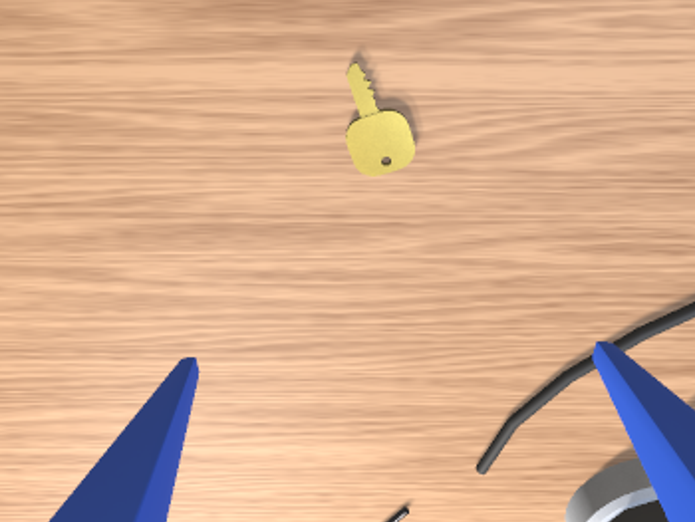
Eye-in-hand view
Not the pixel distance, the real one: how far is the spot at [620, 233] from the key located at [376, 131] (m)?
0.115 meters
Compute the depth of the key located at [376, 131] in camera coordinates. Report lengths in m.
0.205 meters
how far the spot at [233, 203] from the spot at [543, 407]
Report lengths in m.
0.188 meters
